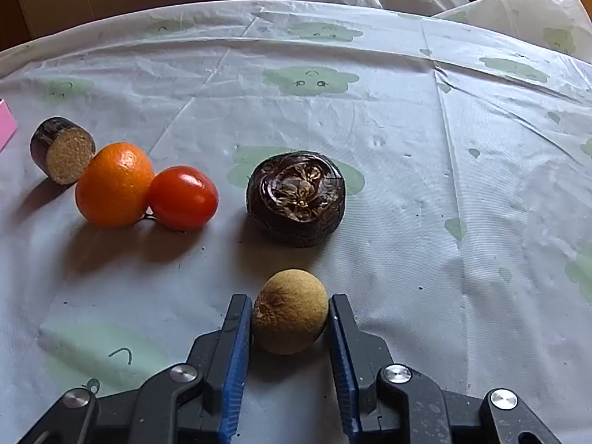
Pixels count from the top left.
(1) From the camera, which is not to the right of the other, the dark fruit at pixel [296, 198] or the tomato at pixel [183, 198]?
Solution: the tomato
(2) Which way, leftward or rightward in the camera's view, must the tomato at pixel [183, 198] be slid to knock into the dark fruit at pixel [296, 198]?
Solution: rightward
